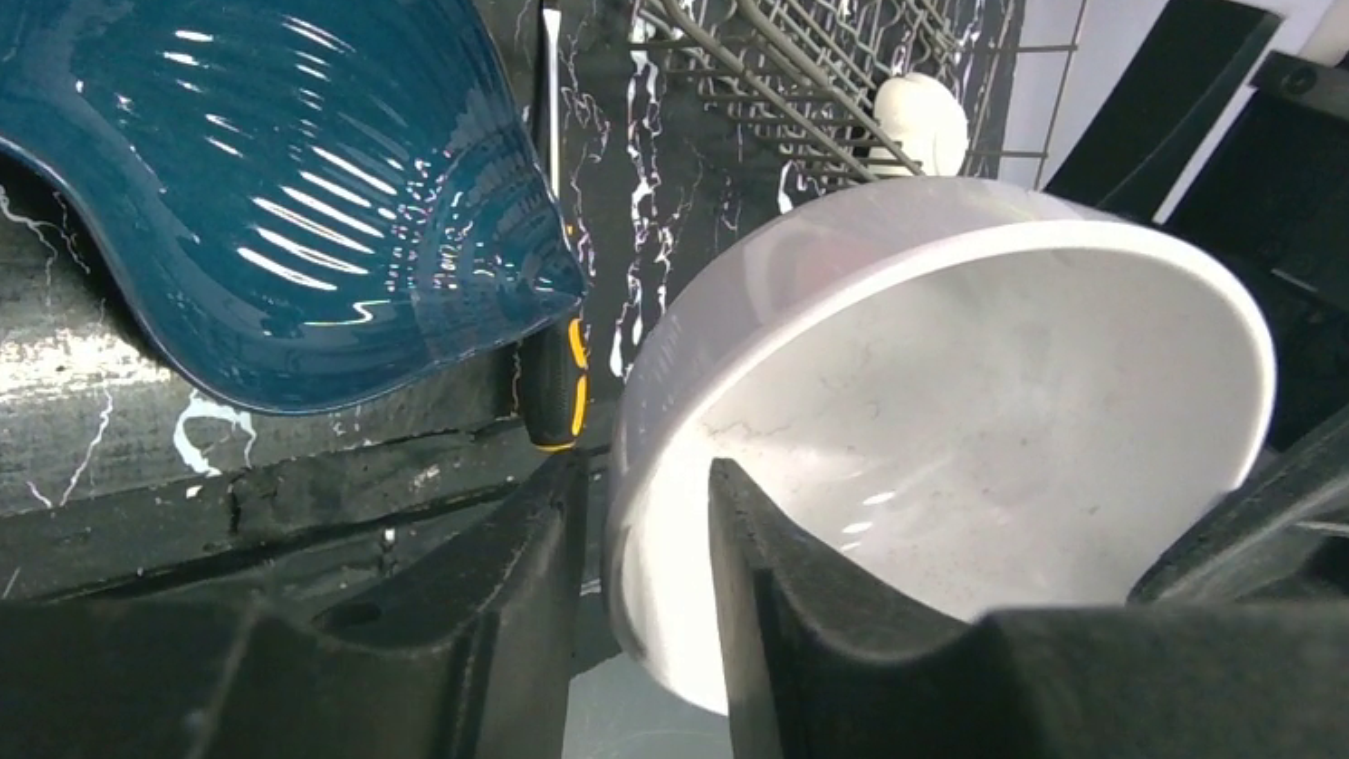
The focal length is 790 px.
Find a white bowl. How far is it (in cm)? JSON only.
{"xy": [971, 363], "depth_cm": 16.1}
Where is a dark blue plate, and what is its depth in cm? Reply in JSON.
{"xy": [239, 82], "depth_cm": 23.8}
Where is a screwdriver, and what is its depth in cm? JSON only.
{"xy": [549, 359], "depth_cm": 34.5}
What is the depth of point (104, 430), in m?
0.242
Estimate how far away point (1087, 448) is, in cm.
15.1
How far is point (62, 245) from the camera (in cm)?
22.4
